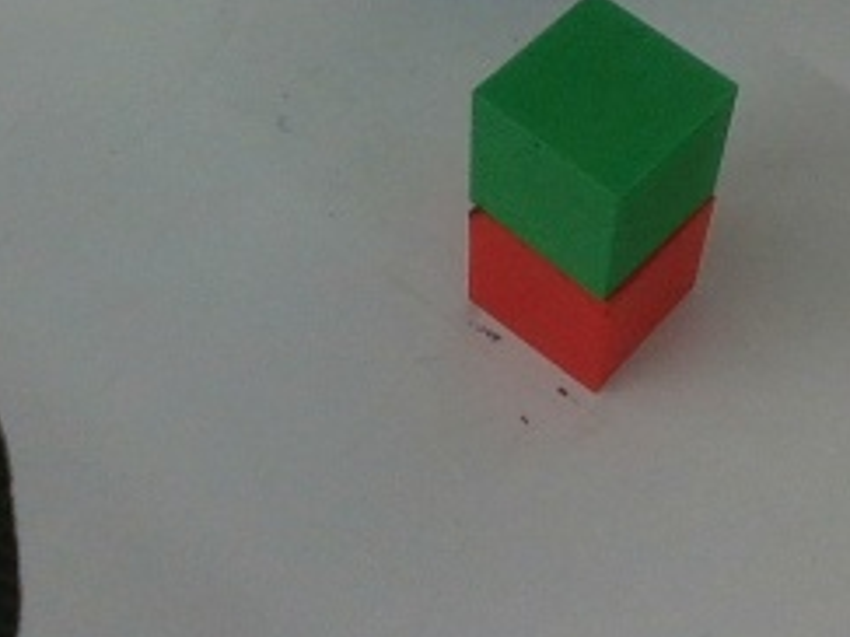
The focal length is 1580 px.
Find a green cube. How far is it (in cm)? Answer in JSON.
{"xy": [599, 113], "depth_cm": 40.3}
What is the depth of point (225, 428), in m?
0.466
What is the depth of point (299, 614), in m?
0.432
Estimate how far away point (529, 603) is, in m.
0.436
